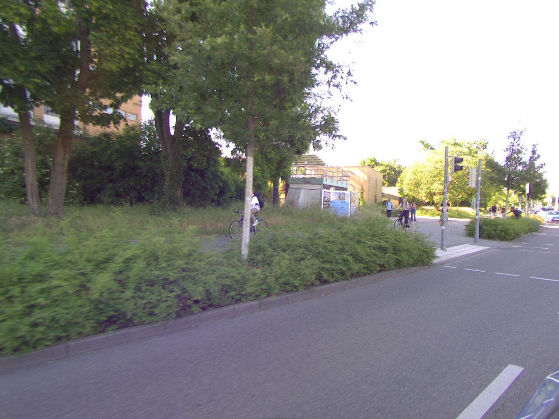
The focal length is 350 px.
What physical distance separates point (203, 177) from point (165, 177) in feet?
21.8

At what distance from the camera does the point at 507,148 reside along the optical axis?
19.4 meters

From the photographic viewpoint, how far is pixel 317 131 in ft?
20.4

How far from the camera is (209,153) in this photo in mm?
13783

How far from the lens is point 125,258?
4358mm

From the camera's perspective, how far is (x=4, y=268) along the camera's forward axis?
3.62 m

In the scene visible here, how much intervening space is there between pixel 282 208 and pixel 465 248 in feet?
38.0

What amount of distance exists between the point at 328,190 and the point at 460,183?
870 inches

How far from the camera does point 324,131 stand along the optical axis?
5.84 meters

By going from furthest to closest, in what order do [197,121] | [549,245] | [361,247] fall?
[549,245]
[361,247]
[197,121]

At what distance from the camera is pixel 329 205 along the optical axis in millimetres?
18309

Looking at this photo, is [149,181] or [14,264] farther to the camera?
[149,181]

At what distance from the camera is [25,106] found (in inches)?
358

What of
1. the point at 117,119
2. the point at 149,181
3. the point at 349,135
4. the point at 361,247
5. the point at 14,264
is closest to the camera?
the point at 14,264

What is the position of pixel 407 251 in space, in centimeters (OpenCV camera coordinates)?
(296, 94, 803)

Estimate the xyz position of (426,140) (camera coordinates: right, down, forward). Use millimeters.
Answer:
(23889, -10757, 56329)

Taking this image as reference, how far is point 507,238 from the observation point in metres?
16.2

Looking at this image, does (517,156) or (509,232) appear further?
(517,156)

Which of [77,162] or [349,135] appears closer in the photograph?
[349,135]

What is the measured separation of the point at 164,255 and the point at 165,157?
1396cm

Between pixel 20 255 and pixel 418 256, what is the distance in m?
7.42

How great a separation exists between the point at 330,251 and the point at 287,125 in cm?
250

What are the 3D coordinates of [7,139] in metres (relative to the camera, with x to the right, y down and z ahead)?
(-14.35, -3.53, 18.25)
